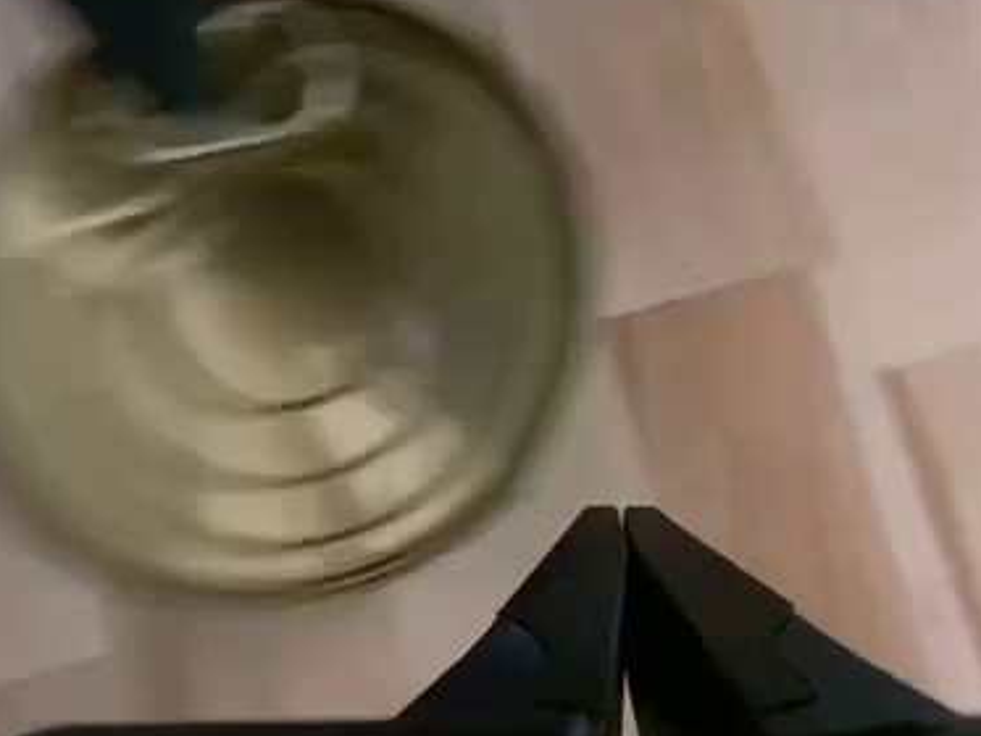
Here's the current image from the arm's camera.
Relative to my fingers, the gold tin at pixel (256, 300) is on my left.
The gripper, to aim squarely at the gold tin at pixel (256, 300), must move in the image up.
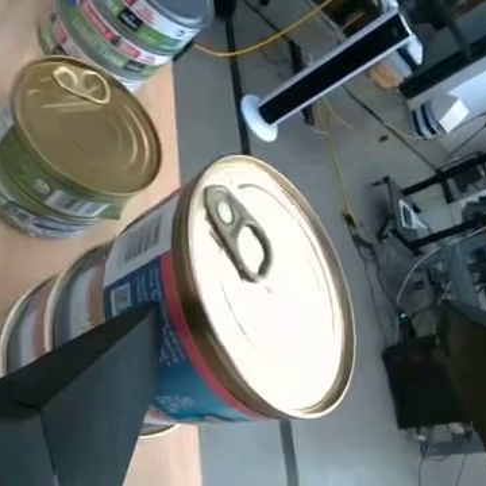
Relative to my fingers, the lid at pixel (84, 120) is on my left.
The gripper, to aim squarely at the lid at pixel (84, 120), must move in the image up.
